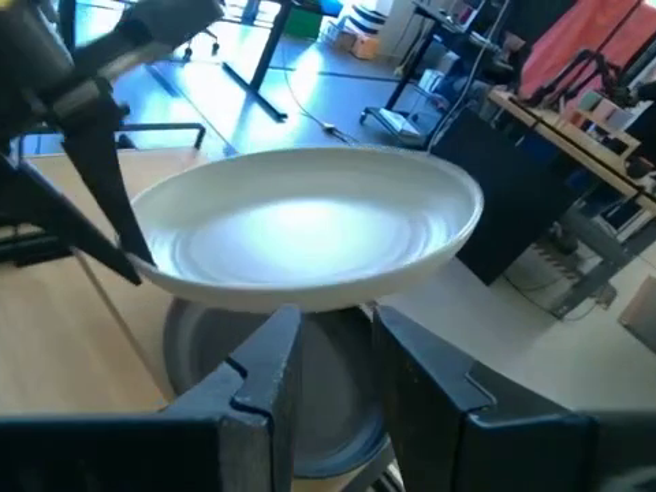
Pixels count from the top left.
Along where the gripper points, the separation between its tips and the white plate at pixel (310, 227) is 0.160 metres.
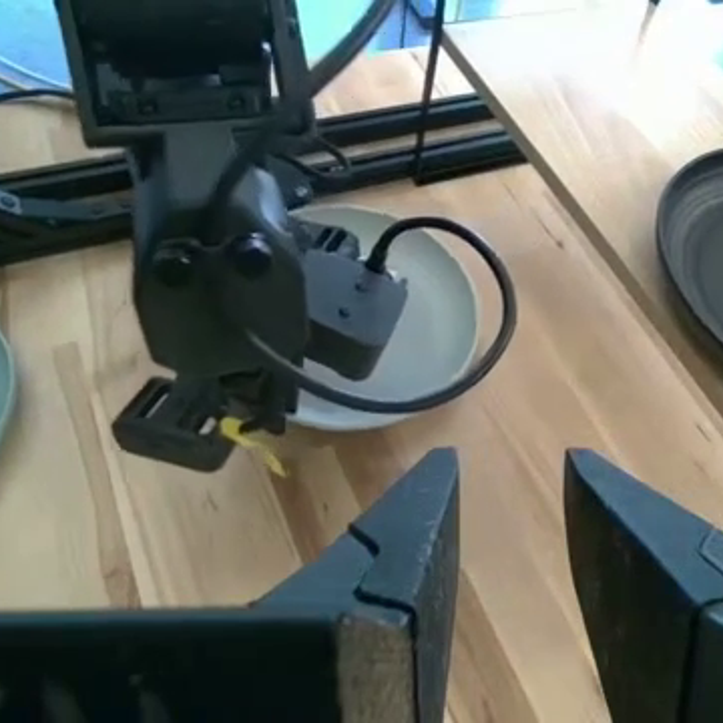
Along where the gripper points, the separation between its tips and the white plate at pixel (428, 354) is 0.362 metres.
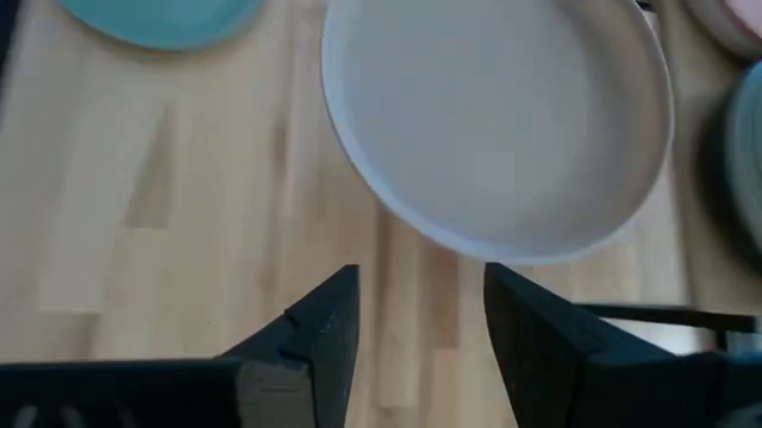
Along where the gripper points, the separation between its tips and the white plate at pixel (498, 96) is 0.126 metres.
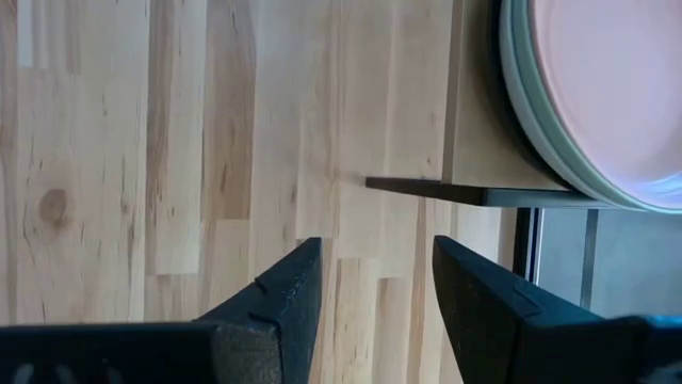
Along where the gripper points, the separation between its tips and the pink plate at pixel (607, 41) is 0.132 metres.
